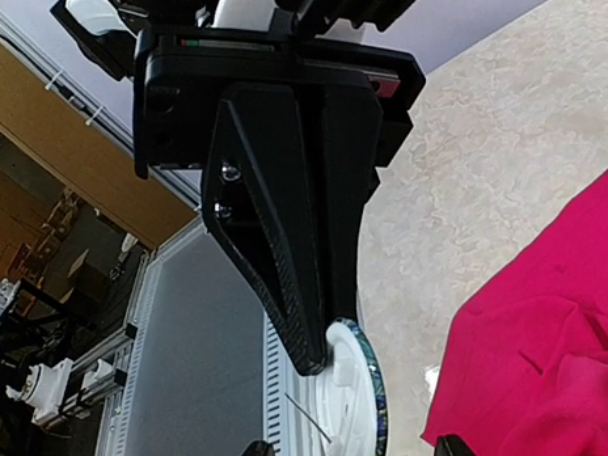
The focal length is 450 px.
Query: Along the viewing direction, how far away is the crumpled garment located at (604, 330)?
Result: 287 mm
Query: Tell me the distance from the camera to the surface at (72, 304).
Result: 3381 mm
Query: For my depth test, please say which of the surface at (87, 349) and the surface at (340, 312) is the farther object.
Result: the surface at (87, 349)
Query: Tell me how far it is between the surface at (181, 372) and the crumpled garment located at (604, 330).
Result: 587 mm
